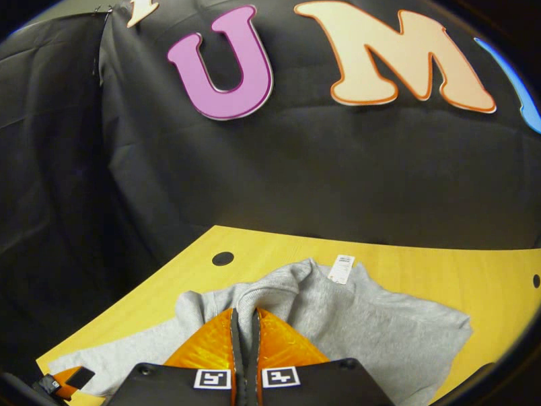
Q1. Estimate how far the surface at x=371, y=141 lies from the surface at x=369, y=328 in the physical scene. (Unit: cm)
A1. 40.0 centimetres.

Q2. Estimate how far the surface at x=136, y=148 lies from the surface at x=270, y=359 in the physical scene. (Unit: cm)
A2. 85.6 centimetres.

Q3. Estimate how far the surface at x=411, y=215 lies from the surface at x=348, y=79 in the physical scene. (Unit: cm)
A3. 36.9 centimetres.

